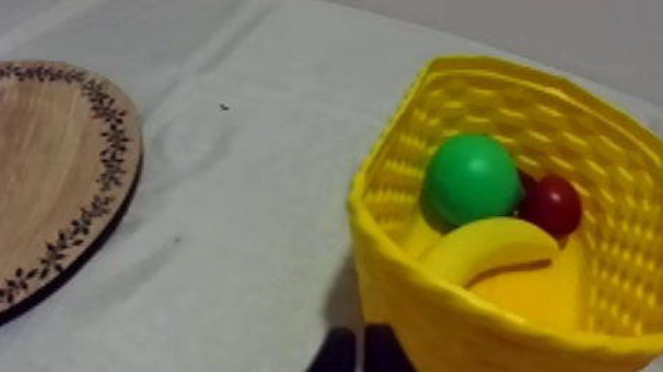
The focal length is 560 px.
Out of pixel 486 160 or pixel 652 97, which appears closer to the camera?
pixel 486 160

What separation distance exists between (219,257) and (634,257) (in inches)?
10.42

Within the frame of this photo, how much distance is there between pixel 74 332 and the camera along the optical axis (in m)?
0.293

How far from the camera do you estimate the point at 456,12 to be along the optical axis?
2.063 feet

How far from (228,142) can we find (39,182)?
5.93 inches

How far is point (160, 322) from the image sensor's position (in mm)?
307

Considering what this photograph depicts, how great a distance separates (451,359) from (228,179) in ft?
0.733

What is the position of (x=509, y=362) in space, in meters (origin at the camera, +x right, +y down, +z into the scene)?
(0.076, 0.076, 0.224)

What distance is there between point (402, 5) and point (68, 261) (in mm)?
483

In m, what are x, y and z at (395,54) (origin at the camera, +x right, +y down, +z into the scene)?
(0.066, -0.139, 0.577)

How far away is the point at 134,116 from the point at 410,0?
363 mm

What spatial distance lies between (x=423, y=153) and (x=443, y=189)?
0.095 feet

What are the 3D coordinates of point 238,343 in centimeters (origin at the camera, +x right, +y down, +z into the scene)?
(-5.3, 8.8, 30.4)

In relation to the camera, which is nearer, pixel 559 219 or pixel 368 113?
pixel 559 219

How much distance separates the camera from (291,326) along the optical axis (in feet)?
1.044

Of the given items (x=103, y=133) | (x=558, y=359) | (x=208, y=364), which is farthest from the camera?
(x=103, y=133)

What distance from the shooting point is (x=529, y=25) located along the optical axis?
0.611 metres

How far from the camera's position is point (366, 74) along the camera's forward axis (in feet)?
1.764

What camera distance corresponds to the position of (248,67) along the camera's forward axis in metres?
0.519

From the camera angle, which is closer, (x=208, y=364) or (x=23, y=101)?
(x=208, y=364)

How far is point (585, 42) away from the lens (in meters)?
0.602

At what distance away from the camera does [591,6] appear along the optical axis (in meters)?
0.576

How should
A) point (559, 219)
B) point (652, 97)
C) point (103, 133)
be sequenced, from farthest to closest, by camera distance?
point (652, 97), point (103, 133), point (559, 219)
